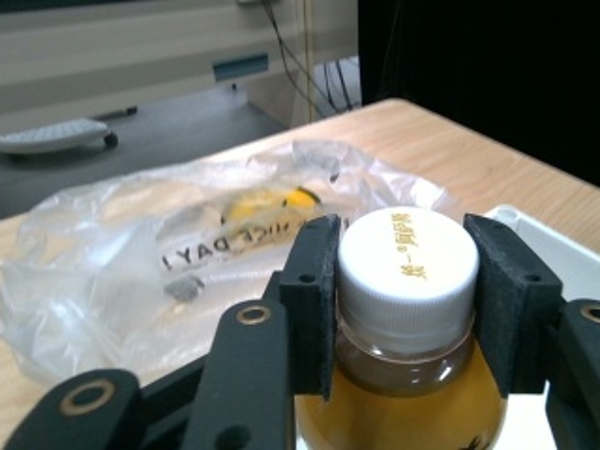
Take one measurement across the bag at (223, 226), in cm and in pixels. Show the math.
Actual size ≈ 28.0 cm
Endpoints: (1, 338), (367, 155)
Size in the image = sqrt((367 - 1)^2 + (338 - 155)^2) = 409 px
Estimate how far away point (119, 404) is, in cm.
5.3
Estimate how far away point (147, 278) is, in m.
0.290
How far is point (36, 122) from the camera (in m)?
1.181
